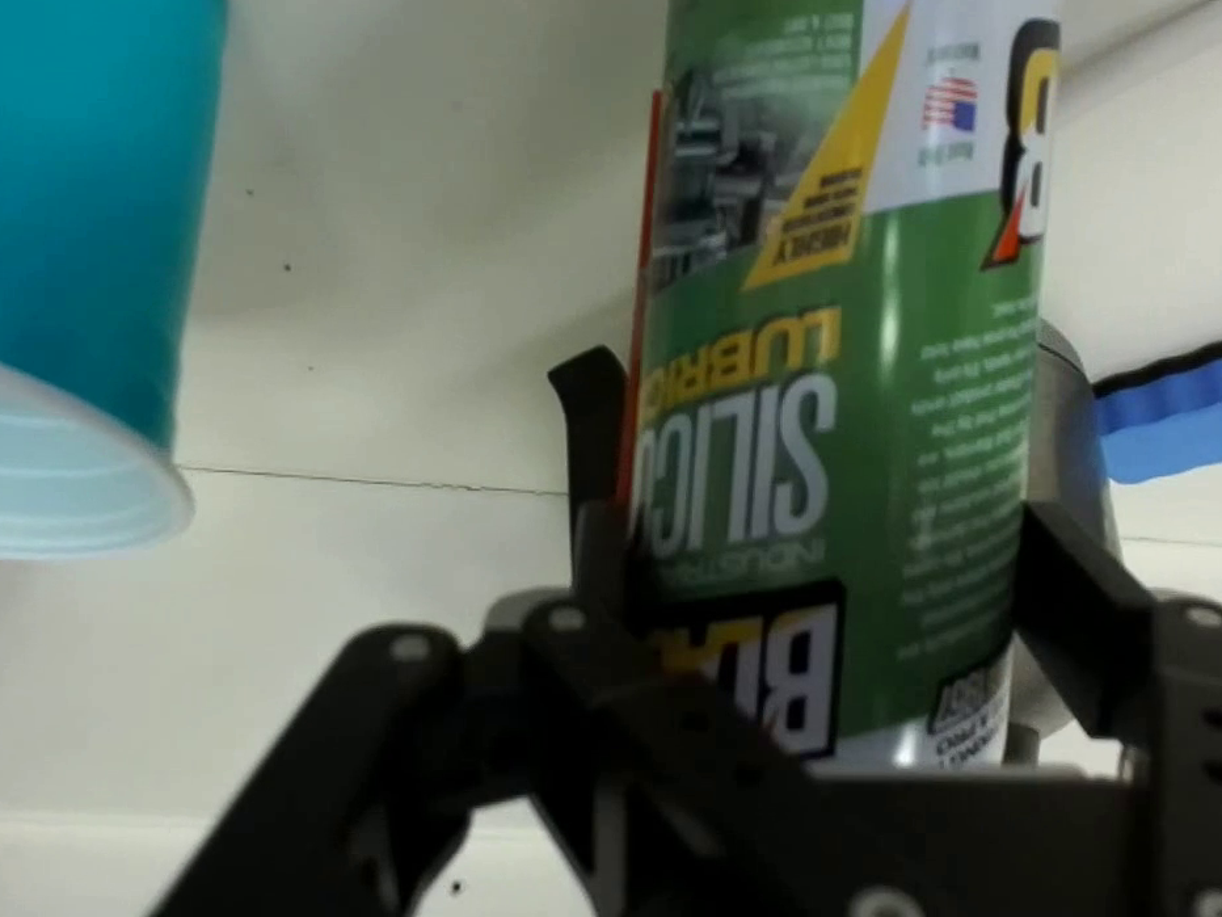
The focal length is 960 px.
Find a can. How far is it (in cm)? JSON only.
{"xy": [842, 406], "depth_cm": 12.8}
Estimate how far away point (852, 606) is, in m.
0.129
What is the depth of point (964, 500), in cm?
13.3
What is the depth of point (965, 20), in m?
0.126
